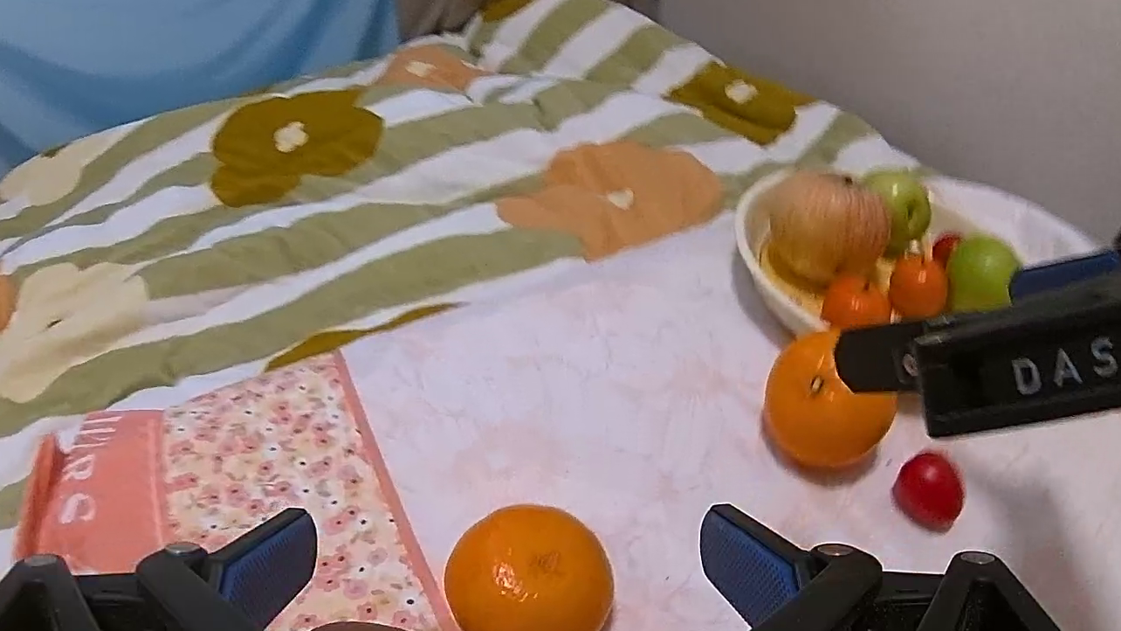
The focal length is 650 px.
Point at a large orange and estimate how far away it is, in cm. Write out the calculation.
Location: (527, 578)
Opposite edges: (463, 630), (598, 539)
Apparent size = sqrt((598 - 463)**2 + (630 - 539)**2) = 163 px
True size ~ 5.6 cm
Distance = focal length * true size / apparent size = 650 * 5.6 / 163 = 22.3 cm
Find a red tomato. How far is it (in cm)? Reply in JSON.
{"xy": [930, 492], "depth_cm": 23.8}
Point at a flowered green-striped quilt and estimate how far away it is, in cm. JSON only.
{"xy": [159, 260], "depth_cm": 70.3}
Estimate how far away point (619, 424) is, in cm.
30.2
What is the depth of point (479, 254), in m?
0.69
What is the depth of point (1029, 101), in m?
0.70
